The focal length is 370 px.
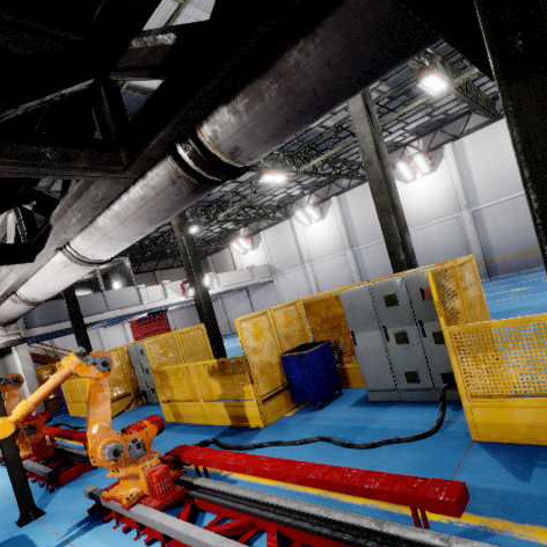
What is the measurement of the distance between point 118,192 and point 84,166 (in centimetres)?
40

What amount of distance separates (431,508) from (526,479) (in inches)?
59.7

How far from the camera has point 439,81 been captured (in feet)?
40.3

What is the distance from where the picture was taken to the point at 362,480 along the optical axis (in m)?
3.27

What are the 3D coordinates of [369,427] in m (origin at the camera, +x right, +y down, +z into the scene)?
(1.57, 2.51, 5.80)

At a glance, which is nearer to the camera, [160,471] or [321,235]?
[160,471]

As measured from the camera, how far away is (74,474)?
294 inches

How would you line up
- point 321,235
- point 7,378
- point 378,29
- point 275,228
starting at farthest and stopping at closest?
point 275,228 > point 321,235 > point 7,378 > point 378,29

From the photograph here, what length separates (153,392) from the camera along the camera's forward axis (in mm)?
12853

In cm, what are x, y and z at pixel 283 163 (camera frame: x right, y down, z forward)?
(58, -558, 1956)

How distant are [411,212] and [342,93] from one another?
23.0 m

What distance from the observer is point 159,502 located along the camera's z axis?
4.53 m

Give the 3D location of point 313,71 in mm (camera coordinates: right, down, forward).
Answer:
(164, -793, 1518)

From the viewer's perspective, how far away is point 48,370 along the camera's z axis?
1891 centimetres

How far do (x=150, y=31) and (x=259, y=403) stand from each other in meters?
6.58

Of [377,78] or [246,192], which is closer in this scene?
[377,78]

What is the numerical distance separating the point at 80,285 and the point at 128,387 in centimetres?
2231

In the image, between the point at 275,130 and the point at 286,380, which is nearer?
the point at 275,130

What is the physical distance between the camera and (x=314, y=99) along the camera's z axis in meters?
1.62

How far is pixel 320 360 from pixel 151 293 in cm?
1866

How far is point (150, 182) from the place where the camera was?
2361 millimetres

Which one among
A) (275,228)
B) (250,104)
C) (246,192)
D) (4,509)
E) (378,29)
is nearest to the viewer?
(378,29)

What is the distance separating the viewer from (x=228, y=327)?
3695 centimetres
